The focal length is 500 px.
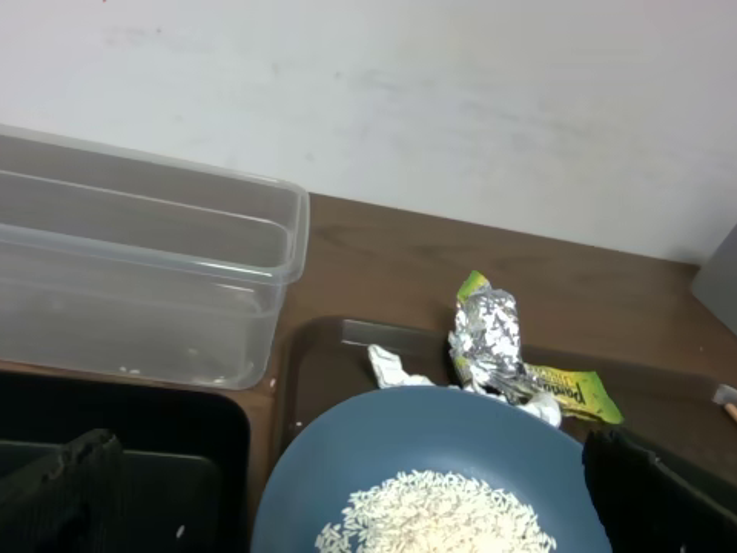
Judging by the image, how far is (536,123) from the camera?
59.6 centimetres

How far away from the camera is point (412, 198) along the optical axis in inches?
24.77

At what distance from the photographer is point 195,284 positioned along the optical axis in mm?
267

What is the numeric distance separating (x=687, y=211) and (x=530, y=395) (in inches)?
19.11

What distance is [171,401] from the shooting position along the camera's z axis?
0.248m

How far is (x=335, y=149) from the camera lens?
1.930 ft

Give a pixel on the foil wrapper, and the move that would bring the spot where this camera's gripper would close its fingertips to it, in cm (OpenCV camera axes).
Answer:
[490, 341], offset (9.3, 1.4, 27.2)

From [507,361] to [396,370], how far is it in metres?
0.083

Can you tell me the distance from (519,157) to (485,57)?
0.127m

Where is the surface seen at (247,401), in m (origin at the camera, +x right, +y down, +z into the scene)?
(-0.076, 0.078, 0.310)

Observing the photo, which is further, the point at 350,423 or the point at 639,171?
the point at 639,171

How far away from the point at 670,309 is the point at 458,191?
282 mm

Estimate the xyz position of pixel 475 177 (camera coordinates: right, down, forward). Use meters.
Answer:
(0.131, -0.123, 0.623)

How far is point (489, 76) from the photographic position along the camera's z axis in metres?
0.562

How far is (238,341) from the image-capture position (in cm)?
29.4

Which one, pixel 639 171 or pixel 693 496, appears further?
pixel 639 171

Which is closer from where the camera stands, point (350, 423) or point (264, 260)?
point (350, 423)

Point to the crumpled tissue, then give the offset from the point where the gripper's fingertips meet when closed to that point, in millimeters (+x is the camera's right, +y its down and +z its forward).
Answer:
[393,366], offset (21, 29, 254)

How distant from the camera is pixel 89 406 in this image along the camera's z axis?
244 mm

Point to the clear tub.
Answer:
(88, 263)
